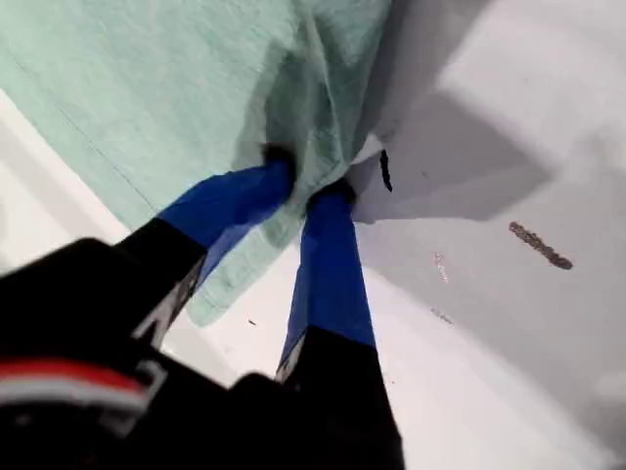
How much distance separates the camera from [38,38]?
0.181m

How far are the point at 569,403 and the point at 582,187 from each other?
0.070 metres

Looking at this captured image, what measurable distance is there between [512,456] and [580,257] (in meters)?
0.088

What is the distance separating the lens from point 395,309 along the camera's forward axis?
157mm

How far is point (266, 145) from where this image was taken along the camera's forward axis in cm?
14.4

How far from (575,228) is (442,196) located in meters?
0.031

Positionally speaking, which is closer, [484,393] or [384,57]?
[384,57]

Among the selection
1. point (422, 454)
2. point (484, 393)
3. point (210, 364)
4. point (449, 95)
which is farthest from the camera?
point (210, 364)

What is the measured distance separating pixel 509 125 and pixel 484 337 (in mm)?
66

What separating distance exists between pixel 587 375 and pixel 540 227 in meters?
0.047

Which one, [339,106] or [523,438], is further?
[523,438]

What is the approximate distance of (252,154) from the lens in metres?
0.150

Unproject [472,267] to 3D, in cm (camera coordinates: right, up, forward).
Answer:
(4.5, -0.9, 13.2)

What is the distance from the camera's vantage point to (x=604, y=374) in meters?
0.128

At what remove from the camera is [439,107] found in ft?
0.372

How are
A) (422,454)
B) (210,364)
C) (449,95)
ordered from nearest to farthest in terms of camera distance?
(449,95) → (422,454) → (210,364)

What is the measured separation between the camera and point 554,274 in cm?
12.0

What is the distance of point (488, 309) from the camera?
0.448ft

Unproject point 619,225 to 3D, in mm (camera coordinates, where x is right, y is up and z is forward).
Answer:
(68, 2, 106)

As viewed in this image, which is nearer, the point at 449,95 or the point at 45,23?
the point at 449,95

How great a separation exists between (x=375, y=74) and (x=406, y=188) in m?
0.031

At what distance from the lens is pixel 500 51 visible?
10.0 cm

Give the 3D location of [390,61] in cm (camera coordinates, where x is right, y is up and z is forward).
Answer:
(1.9, 4.1, 11.4)
